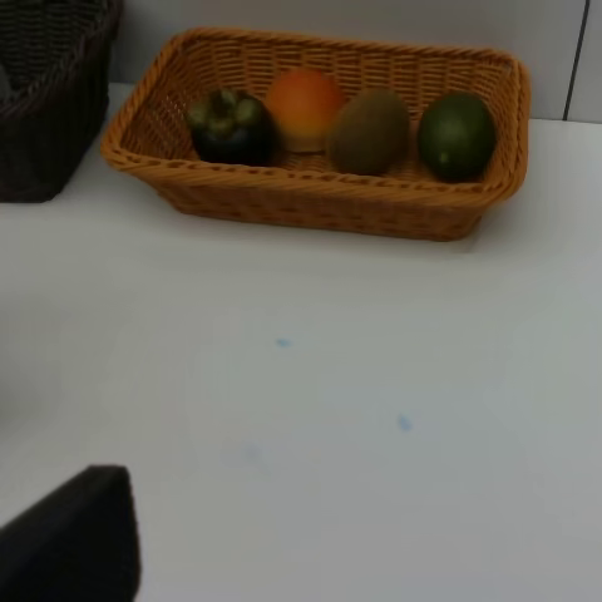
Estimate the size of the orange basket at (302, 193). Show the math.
True size ≈ 29.6 cm
Edge pixels: (115, 117), (527, 150)
Size in the image = √((527 − 115)² + (150 − 117)²) = 413 px
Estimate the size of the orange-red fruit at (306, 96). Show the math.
True size ≈ 6.4 cm
Edge pixels: (285, 143), (318, 71)
Size in the image = √((318 − 285)² + (143 − 71)²) = 79 px
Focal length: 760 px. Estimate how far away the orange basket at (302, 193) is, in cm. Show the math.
Depth = focal length × true size / size in the image = 760 × 29.6 / 413 = 54.5 cm
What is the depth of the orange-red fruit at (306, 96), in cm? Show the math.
Depth = focal length × true size / size in the image = 760 × 6.4 / 79 = 61.6 cm
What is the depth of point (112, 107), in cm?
68.8
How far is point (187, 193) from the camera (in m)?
0.557
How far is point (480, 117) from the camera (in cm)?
58.2
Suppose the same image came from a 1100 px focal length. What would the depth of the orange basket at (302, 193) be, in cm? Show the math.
Depth = focal length × true size / size in the image = 1100 × 29.6 / 413 = 78.8 cm
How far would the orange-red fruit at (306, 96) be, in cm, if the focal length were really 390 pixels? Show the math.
Depth = focal length × true size / size in the image = 390 × 6.4 / 79 = 31.6 cm
